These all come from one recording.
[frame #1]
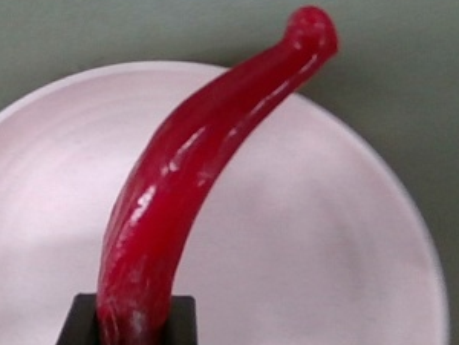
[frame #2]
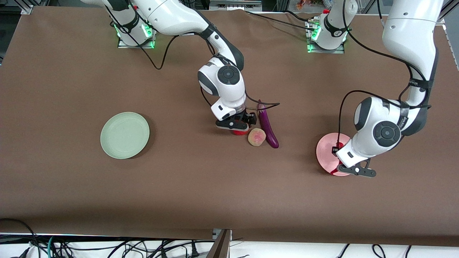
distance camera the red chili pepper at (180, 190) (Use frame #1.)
approx. 141 millimeters

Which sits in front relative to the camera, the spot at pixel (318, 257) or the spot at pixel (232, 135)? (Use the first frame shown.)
the spot at pixel (232, 135)

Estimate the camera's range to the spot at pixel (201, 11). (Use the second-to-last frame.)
approx. 212 millimeters

